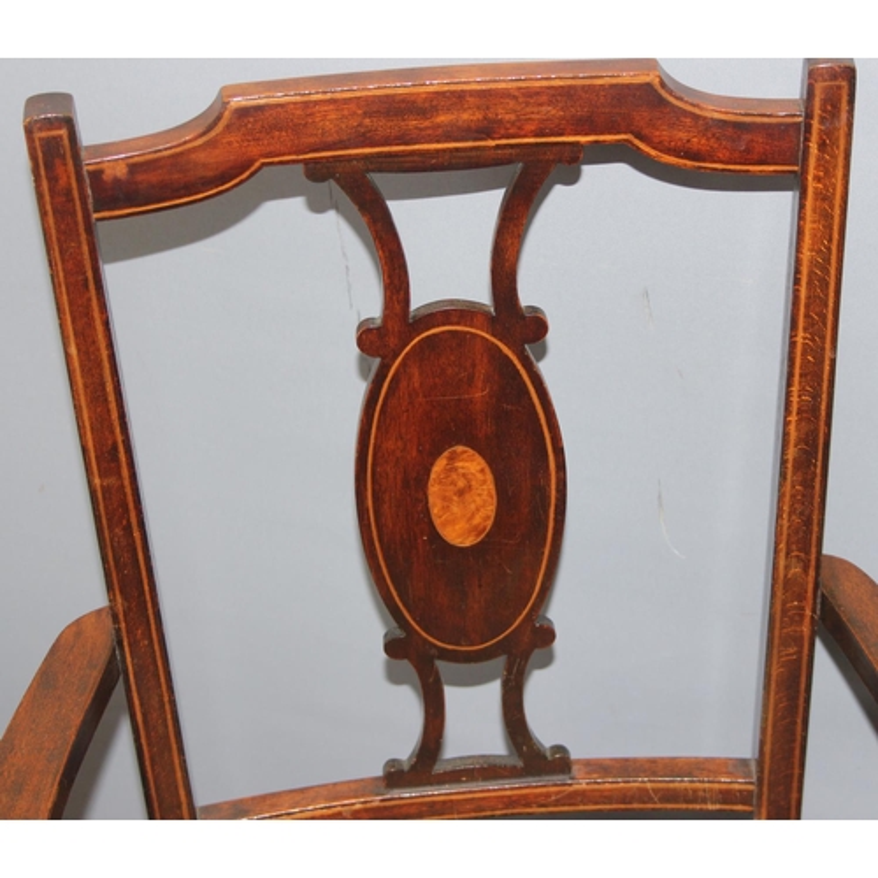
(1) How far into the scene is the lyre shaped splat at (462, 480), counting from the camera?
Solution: Roughly 1.23 m
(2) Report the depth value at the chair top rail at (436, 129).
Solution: Roughly 1.14 m
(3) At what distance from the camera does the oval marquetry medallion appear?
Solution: Roughly 1.23 m
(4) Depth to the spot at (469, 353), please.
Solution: Roughly 1.20 m
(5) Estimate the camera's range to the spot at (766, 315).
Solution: Roughly 1.36 m
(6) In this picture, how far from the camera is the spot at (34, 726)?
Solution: Roughly 1.21 m
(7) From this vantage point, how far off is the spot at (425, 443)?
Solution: Roughly 1.22 m
